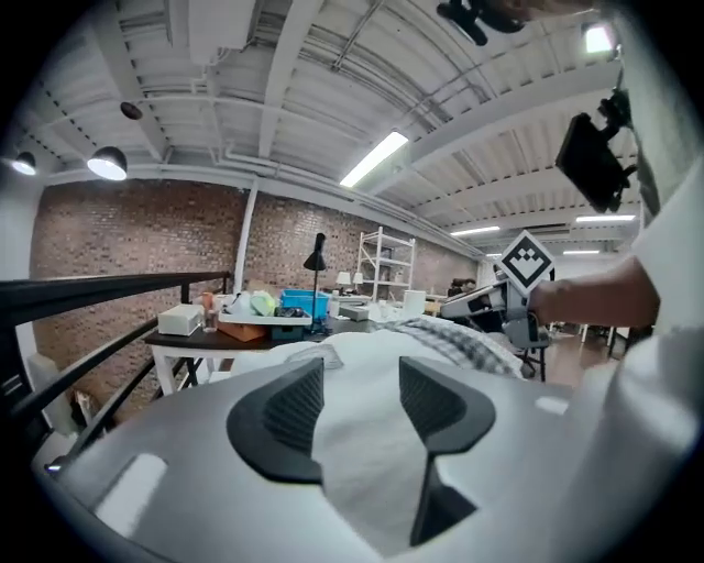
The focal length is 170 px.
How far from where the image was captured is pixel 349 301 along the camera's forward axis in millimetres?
2411

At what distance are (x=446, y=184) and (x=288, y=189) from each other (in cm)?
295.9

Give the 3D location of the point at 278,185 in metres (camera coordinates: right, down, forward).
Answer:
(-1.379, -1.633, 2.555)

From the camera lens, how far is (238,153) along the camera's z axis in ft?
6.715

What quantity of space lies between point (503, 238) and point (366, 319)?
19.460 ft

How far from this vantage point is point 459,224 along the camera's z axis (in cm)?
445.2

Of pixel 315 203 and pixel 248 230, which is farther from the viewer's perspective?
pixel 315 203

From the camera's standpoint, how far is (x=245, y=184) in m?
2.265

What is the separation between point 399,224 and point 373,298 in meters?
2.149

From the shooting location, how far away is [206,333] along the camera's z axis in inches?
21.77

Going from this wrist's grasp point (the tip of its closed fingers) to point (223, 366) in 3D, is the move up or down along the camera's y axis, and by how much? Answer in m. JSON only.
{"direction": "down", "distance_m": 0.900}

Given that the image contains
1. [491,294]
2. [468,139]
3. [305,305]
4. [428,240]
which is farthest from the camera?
[428,240]

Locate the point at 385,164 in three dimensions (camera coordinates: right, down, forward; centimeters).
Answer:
(46.5, -187.6, 241.9)

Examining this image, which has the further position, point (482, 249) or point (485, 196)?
point (482, 249)

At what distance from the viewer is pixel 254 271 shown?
244.7 cm

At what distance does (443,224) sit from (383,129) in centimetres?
384.4

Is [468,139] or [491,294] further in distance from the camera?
[468,139]

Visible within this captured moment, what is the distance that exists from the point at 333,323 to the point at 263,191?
8.904 ft

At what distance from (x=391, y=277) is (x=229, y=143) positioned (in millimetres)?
4004

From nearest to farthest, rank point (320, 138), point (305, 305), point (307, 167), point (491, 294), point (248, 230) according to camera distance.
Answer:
point (491, 294) → point (305, 305) → point (320, 138) → point (248, 230) → point (307, 167)

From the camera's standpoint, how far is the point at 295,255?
2.785m

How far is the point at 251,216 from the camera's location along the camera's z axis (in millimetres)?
2293

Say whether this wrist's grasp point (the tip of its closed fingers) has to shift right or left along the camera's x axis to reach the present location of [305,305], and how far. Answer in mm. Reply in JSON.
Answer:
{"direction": "left", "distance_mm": 337}

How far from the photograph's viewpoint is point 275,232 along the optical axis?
2604 millimetres

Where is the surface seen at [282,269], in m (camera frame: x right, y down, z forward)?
(-1.269, -0.135, 2.672)

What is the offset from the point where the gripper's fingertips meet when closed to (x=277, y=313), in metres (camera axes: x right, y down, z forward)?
(-0.356, 0.105, 0.570)

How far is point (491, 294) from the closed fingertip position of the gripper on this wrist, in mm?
219
